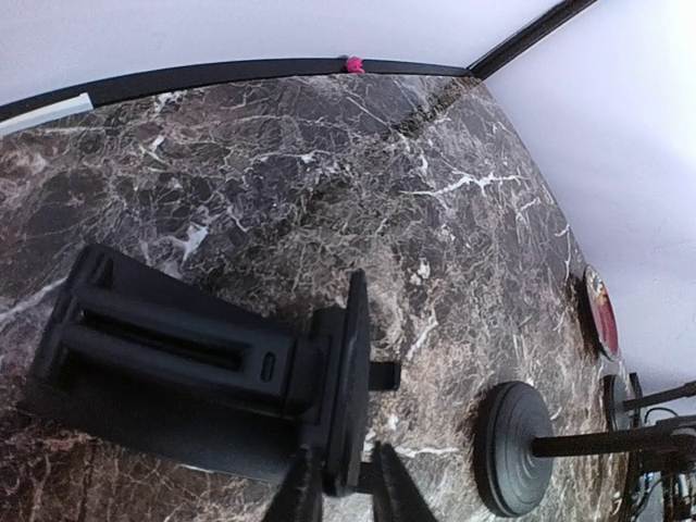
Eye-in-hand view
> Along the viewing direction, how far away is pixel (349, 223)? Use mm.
228 mm
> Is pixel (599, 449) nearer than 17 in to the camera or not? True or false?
true
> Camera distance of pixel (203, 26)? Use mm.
188 mm
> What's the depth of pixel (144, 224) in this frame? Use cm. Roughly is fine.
15 cm
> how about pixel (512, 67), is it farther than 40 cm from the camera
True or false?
true
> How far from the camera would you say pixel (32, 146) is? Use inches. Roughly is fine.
5 in
